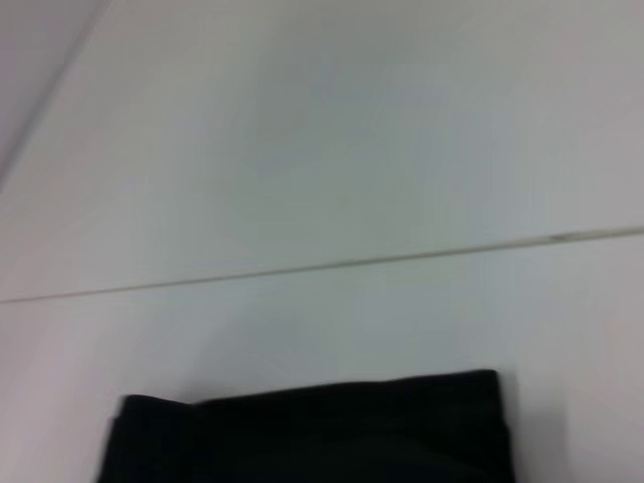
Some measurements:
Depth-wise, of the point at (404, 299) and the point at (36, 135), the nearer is the point at (404, 299).
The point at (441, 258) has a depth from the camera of 14.2in.
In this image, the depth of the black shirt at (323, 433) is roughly 13.0in.
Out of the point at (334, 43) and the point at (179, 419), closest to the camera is the point at (179, 419).
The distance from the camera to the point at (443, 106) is 16.9in.
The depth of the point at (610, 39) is 15.2in.
